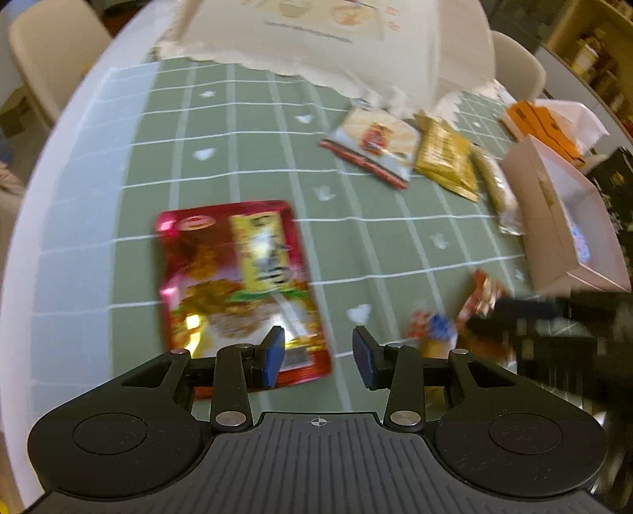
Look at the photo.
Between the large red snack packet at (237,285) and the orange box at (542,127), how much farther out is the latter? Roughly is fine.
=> About 18 cm.
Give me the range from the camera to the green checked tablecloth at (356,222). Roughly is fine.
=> About 23 cm.
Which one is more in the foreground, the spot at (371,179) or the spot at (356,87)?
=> The spot at (371,179).
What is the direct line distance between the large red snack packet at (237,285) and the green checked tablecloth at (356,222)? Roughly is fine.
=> About 11 cm.
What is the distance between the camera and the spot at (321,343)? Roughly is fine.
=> About 18 cm.
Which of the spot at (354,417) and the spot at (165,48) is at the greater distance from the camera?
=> The spot at (165,48).
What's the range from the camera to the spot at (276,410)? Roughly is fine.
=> About 16 cm.
